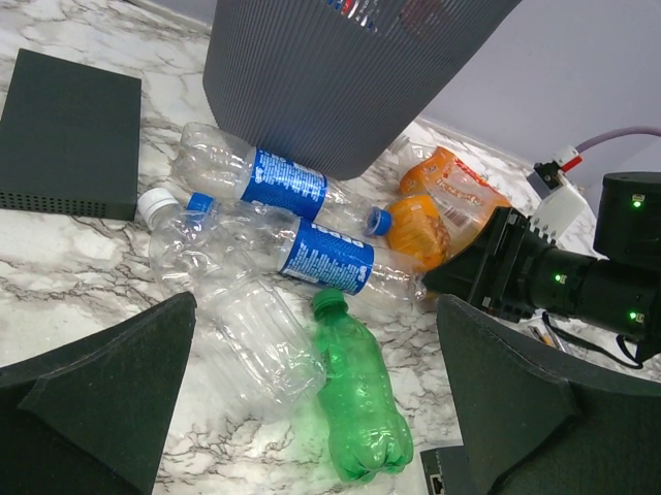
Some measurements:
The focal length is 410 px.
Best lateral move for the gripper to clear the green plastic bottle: left.
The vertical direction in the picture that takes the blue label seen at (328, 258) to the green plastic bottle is down.
